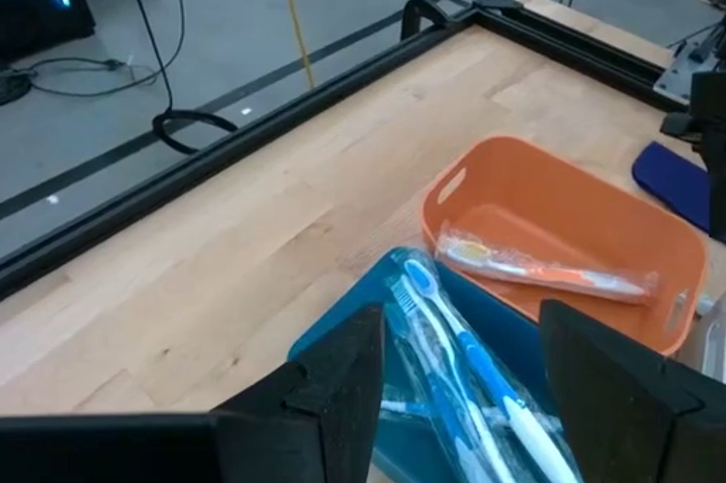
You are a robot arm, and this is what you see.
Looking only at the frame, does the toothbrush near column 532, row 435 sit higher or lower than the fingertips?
lower
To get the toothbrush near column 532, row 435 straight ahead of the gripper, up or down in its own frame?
down
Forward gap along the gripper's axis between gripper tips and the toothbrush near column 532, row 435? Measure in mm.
100 mm
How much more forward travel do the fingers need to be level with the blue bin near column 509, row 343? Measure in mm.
177 mm
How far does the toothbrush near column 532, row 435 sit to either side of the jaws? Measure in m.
0.052 m to the right
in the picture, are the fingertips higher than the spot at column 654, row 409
yes
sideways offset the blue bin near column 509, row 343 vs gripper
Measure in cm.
5.3 cm to the right
